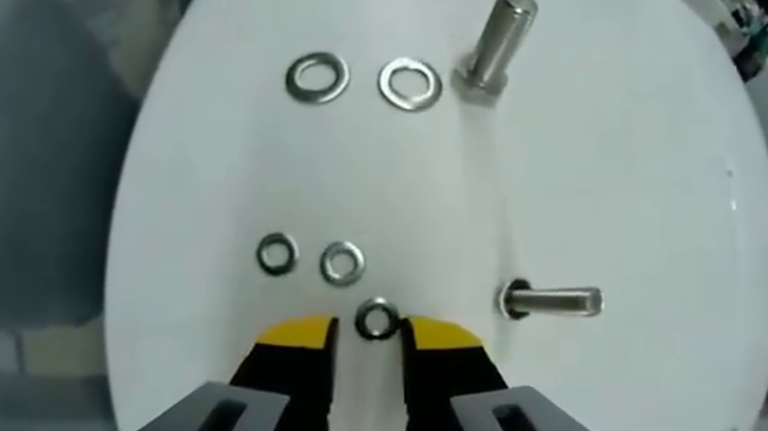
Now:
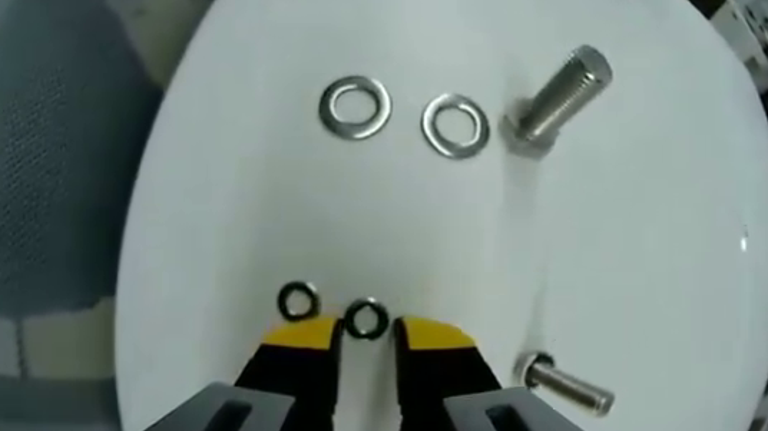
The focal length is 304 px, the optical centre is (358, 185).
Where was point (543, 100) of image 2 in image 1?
[485, 46]
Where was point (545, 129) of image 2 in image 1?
[492, 74]
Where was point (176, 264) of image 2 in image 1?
[163, 236]
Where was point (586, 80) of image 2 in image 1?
[516, 16]
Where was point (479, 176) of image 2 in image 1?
[436, 125]
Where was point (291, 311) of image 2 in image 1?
[272, 264]
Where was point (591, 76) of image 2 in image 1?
[518, 10]
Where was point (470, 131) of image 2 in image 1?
[424, 86]
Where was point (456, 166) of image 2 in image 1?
[414, 118]
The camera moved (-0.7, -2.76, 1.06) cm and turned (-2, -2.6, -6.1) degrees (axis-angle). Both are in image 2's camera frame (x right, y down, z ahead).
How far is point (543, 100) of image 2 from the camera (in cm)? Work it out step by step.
In image 1: (485, 46)
Lens distortion: too large to triangulate
Depth by eye ≈ 11.0 cm
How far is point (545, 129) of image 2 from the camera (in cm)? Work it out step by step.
In image 1: (492, 74)
Lens distortion: too large to triangulate
Depth by eye ≈ 12.1 cm
